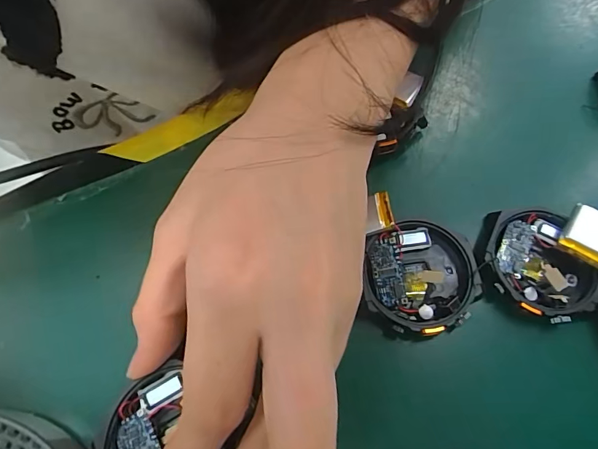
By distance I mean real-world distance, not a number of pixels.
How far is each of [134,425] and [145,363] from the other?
22mm

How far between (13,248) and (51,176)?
0.121ft

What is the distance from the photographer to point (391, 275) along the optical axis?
16.6 centimetres

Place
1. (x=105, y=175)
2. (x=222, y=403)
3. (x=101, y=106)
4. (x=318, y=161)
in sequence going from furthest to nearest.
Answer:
1. (x=101, y=106)
2. (x=105, y=175)
3. (x=318, y=161)
4. (x=222, y=403)

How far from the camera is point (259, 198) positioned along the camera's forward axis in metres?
0.117

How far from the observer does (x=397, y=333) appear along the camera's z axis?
0.161m

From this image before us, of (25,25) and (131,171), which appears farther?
(131,171)

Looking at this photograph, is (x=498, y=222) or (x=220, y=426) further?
(x=498, y=222)

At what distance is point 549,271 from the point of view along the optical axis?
6.18 inches

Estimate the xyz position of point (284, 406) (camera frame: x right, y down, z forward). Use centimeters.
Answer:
(-0.3, 4.6, 10.2)

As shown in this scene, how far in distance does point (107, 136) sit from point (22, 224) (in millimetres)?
78

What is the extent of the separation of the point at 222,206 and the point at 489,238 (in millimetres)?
120

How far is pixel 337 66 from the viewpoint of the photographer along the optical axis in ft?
0.503

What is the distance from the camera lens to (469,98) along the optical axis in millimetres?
326

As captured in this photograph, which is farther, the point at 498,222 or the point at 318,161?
the point at 498,222

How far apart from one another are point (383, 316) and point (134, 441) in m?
0.100

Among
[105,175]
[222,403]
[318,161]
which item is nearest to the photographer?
[222,403]

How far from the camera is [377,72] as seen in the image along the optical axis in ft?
0.532

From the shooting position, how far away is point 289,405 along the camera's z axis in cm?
10.1

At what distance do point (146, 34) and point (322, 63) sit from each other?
0.080 m

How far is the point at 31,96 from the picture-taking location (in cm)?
21.2

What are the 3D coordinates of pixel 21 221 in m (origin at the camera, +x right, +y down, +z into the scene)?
(-0.122, -0.002, 0.189)

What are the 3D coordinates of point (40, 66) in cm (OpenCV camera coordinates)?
(-10.1, -6.2, 16.8)
